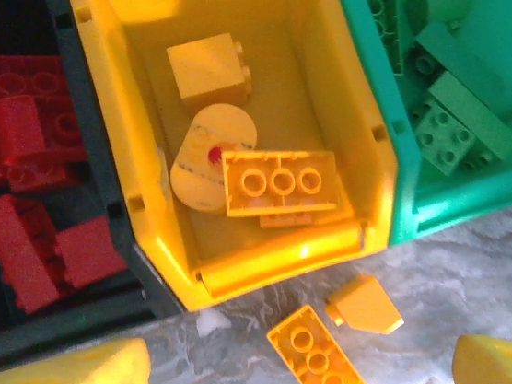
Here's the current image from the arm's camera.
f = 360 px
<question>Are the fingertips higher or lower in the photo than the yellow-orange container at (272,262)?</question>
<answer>lower</answer>
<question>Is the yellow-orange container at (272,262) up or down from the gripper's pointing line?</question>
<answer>down</answer>
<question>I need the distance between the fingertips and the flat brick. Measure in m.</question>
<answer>0.117 m</answer>
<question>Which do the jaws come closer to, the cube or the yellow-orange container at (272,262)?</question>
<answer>the yellow-orange container</answer>
